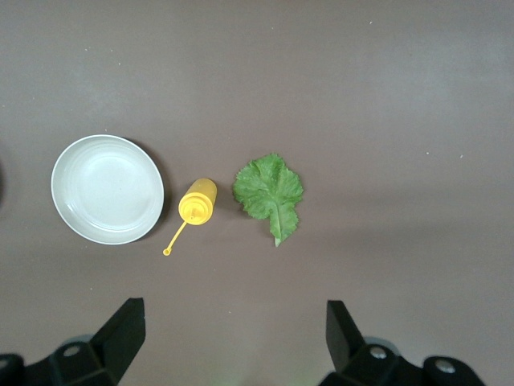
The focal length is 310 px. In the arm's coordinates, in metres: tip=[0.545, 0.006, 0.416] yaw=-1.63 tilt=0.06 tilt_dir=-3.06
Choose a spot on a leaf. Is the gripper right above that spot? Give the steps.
Leaf: pixel (268, 189)
Where the gripper would land: (248, 189)
Gap right in the image ≈ 0.034 m
Gap up in the image ≈ 0.000 m
Image right, in the arm's axes = (cos(yaw), sin(yaw)) = (cos(-1.63), sin(-1.63)) = (-0.059, -0.998)
Image up, in the arm's axes = (-sin(yaw), cos(yaw)) = (0.998, -0.059)
Move = gap right × image right + gap up × image up = 0.034 × (-0.059, -0.998) + 0.000 × (0.998, -0.059) = (-0.002, -0.034) m
New position = tip + move = (0.545, 0.006) + (-0.002, -0.034) = (0.543, -0.028) m
Distance to move = √((-0.002)² + (-0.034)²) = 0.034 m
Lined up (within 0.02 m)? 0.034 ≥ 0.02, so no
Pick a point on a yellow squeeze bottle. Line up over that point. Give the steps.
Yellow squeeze bottle: pixel (197, 203)
Where the gripper would land: (248, 189)
Gap right in the image ≈ -0.070 m
Gap up in the image ≈ 0.002 m
Image right, in the arm's axes = (cos(yaw), sin(yaw)) = (cos(-1.63), sin(-1.63)) = (-0.059, -0.998)
Image up, in the arm's axes = (-sin(yaw), cos(yaw)) = (0.998, -0.059)
Move = gap right × image right + gap up × image up = -0.070 × (-0.059, -0.998) + 0.002 × (0.998, -0.059) = (0.006, 0.070) m
New position = tip + move = (0.545, 0.006) + (0.006, 0.070) = (0.551, 0.076) m
Distance to move = √(0.006² + 0.070²) = 0.070 m
Lined up before moving (within 0.02 m)? 0.070 ≥ 0.02, so no
